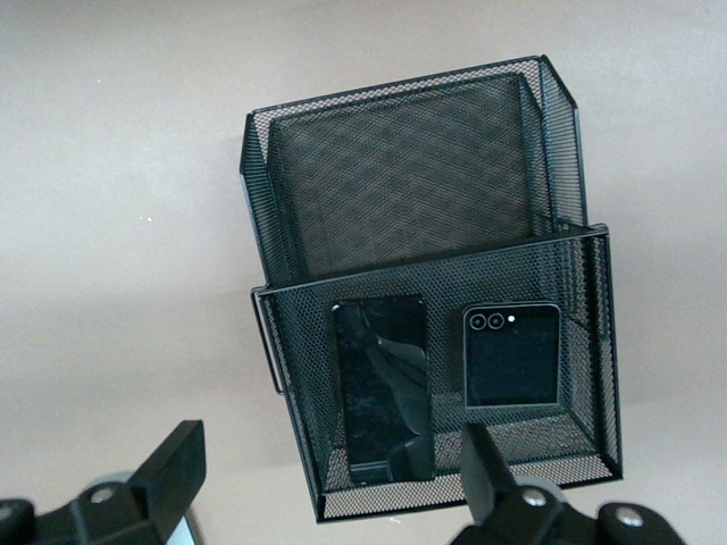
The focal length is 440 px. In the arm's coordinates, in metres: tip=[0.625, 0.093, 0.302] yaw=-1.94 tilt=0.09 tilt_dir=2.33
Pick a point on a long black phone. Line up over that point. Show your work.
Long black phone: pixel (381, 386)
Going straight down, the gripper lands at: (357, 311)
Gap right in the image ≈ 0.017 m
Gap up in the image ≈ -0.060 m
Image right, in the arm's axes = (cos(yaw), sin(yaw)) = (cos(-1.94), sin(-1.94)) = (-0.361, -0.933)
Image up, in the arm's axes = (-sin(yaw), cos(yaw)) = (0.933, -0.361)
Move = gap right × image right + gap up × image up = 0.017 × (-0.361, -0.933) + (-0.060) × (0.933, -0.361) = (-0.062, 0.006) m
Target = tip + move = (0.625, 0.093) + (-0.062, 0.006) = (0.563, 0.099) m
Distance to move = √((-0.062)² + 0.006²) = 0.062 m
Lined up already (within 0.02 m)? 0.062 ≥ 0.02, so no
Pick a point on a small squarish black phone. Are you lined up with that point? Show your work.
Small squarish black phone: pixel (512, 354)
Going straight down, the gripper lands at: (357, 311)
Gap right in the image ≈ 0.115 m
Gap up in the image ≈ -0.034 m
Image right, in the arm's axes = (cos(yaw), sin(yaw)) = (cos(-1.94), sin(-1.94)) = (-0.361, -0.933)
Image up, in the arm's axes = (-sin(yaw), cos(yaw)) = (0.933, -0.361)
Move = gap right × image right + gap up × image up = 0.115 × (-0.361, -0.933) + (-0.034) × (0.933, -0.361) = (-0.073, -0.095) m
Target = tip + move = (0.625, 0.093) + (-0.073, -0.095) = (0.552, -0.002) m
Distance to move = √((-0.073)² + (-0.095)²) = 0.120 m
Lined up (within 0.02 m)? 0.120 ≥ 0.02, so no
